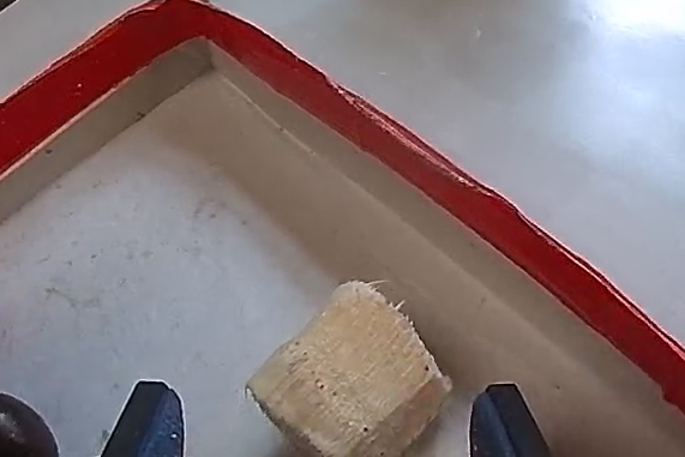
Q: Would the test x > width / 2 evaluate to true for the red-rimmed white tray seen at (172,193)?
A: No.
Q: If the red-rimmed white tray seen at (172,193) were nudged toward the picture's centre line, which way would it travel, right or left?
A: Right.
